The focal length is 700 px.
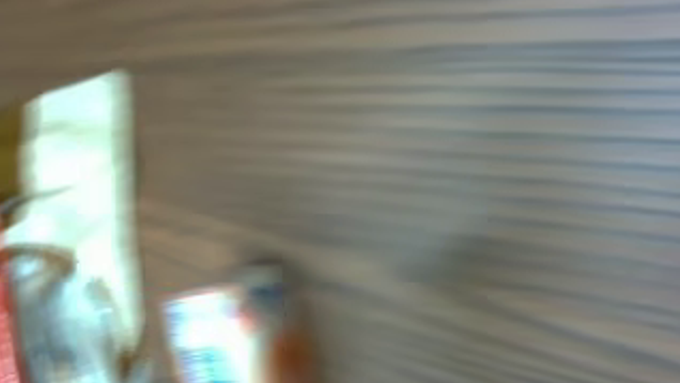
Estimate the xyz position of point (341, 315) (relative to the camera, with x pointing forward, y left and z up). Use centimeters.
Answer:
(26.7, 0.0, -4.8)

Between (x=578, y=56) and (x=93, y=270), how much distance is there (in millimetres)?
197

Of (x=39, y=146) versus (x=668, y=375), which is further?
(x=39, y=146)

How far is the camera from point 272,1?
0.275m

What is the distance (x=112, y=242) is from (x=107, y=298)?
0.94 inches

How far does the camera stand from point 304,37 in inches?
10.72

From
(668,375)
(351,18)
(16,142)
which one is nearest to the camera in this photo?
(668,375)

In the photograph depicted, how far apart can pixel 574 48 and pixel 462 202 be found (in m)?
0.061

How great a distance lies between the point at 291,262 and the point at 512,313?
81mm

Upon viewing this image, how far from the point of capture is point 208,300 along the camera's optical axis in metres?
0.224

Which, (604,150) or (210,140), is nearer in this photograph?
(604,150)

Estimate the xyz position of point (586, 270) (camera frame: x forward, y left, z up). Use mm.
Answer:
(248, -80, -27)

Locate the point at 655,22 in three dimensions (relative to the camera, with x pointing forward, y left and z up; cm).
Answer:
(24.5, -9.7, 5.2)

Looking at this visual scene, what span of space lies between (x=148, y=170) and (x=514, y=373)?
0.162 metres

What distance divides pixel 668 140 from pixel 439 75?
0.074m

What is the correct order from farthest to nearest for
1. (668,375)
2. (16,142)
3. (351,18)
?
(16,142)
(351,18)
(668,375)

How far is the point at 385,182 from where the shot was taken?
0.865 feet

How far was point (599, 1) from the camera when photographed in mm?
249

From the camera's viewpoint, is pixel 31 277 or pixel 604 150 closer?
pixel 604 150

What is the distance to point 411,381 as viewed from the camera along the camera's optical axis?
0.260 m

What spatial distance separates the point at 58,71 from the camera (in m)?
0.299

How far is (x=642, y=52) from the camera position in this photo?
245mm

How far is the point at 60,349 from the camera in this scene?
10.70 inches
